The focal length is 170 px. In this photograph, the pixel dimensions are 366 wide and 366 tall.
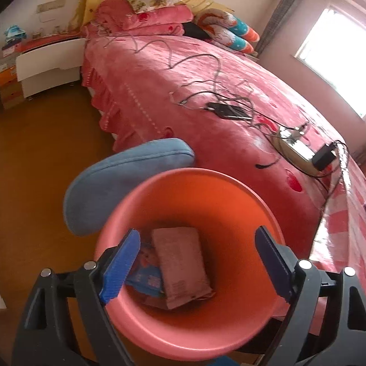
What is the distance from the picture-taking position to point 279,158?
344 mm

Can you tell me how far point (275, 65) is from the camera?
6.573ft

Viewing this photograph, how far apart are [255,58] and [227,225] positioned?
275.8 centimetres

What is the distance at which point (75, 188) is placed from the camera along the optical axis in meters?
0.193

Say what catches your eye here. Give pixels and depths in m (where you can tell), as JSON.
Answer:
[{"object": "pink bed", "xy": [162, 101], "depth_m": 0.404}, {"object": "grey packet", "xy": [183, 265], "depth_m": 0.271}, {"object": "white nightstand", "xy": [47, 64]}, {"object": "phone", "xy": [228, 111], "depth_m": 0.413}, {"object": "orange bin", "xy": [199, 332]}, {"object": "blue cartoon snack bag", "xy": [146, 270], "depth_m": 0.251}]

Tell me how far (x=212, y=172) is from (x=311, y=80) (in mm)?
2829

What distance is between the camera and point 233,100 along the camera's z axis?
1.513 feet

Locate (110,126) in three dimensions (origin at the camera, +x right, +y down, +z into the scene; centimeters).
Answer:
(-28.9, -21.9, 61.3)

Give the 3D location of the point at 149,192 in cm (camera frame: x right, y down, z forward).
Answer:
(-3.6, 1.1, 18.8)

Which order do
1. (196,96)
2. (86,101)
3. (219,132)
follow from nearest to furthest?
(219,132) → (196,96) → (86,101)

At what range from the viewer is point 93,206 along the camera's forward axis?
8.41 inches

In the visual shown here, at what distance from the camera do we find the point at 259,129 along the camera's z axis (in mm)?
401

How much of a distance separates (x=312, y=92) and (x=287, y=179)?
8.647 feet

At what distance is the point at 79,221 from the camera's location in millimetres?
207

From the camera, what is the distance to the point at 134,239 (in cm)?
10.7

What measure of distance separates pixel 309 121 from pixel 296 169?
615 mm

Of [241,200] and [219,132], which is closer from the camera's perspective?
[241,200]

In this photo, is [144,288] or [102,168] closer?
[102,168]
